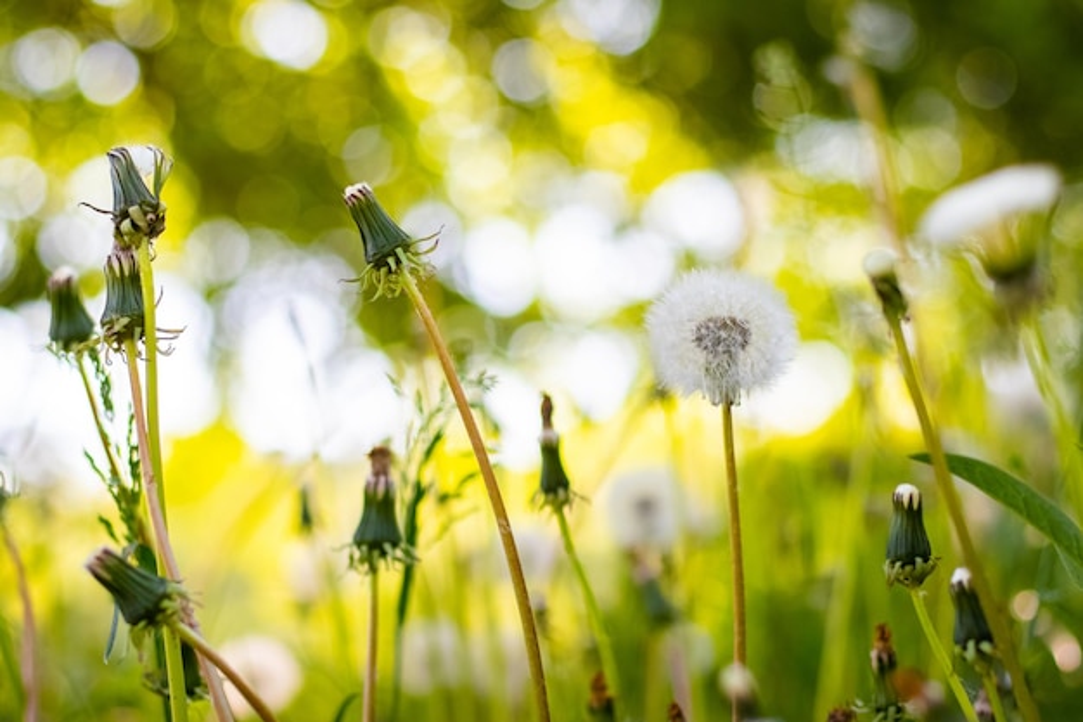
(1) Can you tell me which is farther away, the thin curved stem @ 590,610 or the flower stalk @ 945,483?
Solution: thin curved stem
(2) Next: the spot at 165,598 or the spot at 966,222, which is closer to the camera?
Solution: spot at 165,598
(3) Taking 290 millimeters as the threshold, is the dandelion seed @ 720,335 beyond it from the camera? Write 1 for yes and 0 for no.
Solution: 1
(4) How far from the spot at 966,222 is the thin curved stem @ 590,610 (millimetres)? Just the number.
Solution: 162
